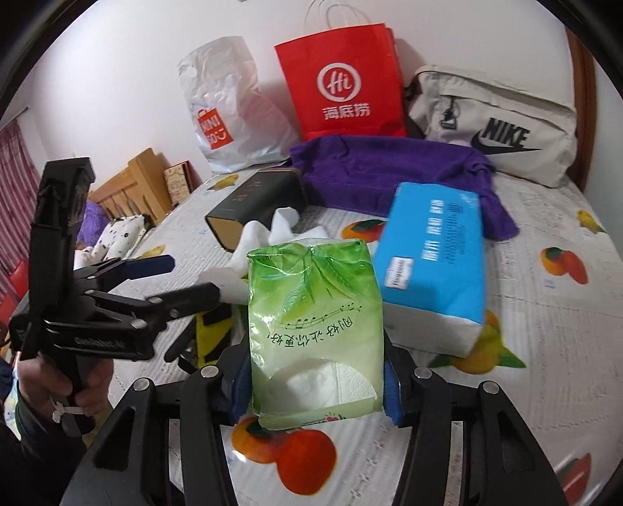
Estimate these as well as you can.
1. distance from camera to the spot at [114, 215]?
1205 millimeters.
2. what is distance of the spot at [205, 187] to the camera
529 millimeters.
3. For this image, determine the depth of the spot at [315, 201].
337 millimeters.
